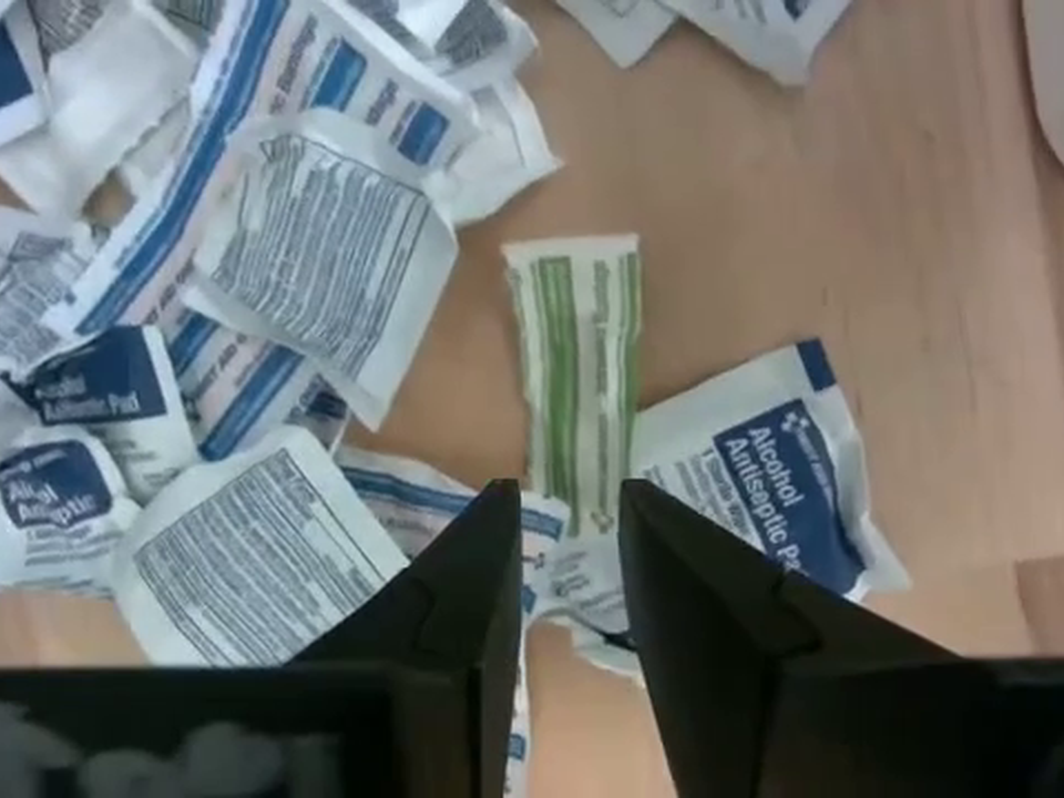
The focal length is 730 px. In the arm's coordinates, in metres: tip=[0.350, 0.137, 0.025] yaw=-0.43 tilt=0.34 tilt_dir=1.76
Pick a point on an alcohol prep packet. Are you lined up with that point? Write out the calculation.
Alcohol prep packet: at (770, 459)
Where the gripper would land: (606, 482)
Offset right in the image ≈ 0.030 m
Offset up in the image ≈ 0.005 m
Image right, in the arm's axes = (cos(yaw), sin(yaw)) = (cos(-0.43), sin(-0.43)) = (0.909, -0.417)
Image up, in the arm's axes = (-sin(yaw), cos(yaw)) = (0.417, 0.909)
Move = offset right × image right + offset up × image up = 0.030 × (0.909, -0.417) + 0.005 × (0.417, 0.909) = (0.029, -0.008) m
New position = tip + move = (0.350, 0.137) + (0.029, -0.008) = (0.379, 0.129) m
Length of the move = √(0.029² + (-0.008)²) = 0.030 m
Lined up (within 0.02 m)? 0.030 ≥ 0.02, so no
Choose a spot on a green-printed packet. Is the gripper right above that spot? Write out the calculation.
Green-printed packet: at (573, 353)
Where the gripper would land: (606, 482)
Offset right in the image ≈ -0.007 m
Offset up in the image ≈ 0.024 m
Image right, in the arm's axes = (cos(yaw), sin(yaw)) = (cos(-0.43), sin(-0.43)) = (0.909, -0.417)
Image up, in the arm's axes = (-sin(yaw), cos(yaw)) = (0.417, 0.909)
Move = offset right × image right + offset up × image up = -0.007 × (0.909, -0.417) + 0.024 × (0.417, 0.909) = (0.004, 0.025) m
New position = tip + move = (0.350, 0.137) + (0.004, 0.025) = (0.354, 0.162) m
Length of the move = √(0.004² + 0.025²) = 0.025 m
Lined up (within 0.02 m)? 0.025 ≥ 0.02, so no
